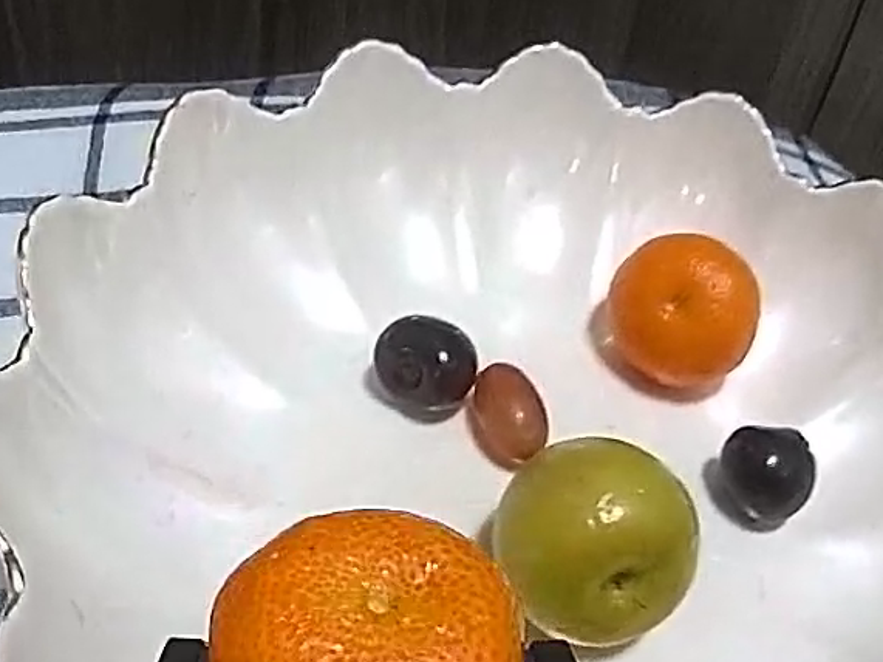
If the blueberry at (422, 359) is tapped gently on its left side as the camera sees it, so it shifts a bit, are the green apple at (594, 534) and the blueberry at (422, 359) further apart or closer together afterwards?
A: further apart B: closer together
B
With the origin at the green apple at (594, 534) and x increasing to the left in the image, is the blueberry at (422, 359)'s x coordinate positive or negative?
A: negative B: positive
B
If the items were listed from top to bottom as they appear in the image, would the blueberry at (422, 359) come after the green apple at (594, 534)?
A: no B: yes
A
